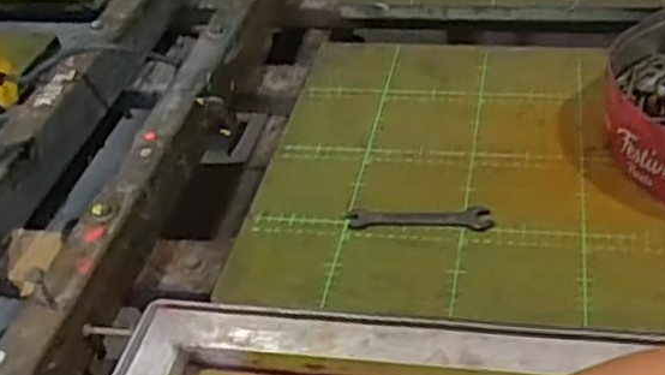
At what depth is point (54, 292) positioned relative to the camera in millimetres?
592

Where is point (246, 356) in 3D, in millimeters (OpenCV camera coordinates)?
(-59, 121, 548)

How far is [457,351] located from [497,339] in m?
0.031

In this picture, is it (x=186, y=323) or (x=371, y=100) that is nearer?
(x=186, y=323)

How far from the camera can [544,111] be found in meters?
0.754

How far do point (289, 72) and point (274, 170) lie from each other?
197 millimetres

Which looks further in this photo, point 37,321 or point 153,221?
point 153,221

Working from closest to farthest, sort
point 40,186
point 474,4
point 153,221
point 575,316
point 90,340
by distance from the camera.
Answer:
point 575,316 → point 90,340 → point 153,221 → point 40,186 → point 474,4

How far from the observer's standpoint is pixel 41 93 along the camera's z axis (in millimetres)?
807

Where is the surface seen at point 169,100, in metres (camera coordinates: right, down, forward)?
(-0.155, -0.084, 0.768)

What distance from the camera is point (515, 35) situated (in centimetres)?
93.1

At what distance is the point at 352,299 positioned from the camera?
607 mm

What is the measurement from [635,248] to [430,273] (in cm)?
17.0

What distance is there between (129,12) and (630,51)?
56.1cm

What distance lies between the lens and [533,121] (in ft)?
2.429

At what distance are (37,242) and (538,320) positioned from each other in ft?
1.506

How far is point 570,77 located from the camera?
2.553 ft

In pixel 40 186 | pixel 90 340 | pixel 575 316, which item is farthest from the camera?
pixel 40 186

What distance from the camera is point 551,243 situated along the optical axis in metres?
0.612

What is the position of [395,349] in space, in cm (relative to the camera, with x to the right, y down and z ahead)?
(4.5, 11.3, 52.4)

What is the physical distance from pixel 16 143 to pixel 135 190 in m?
0.140

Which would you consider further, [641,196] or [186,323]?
[641,196]

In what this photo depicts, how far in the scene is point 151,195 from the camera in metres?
0.675
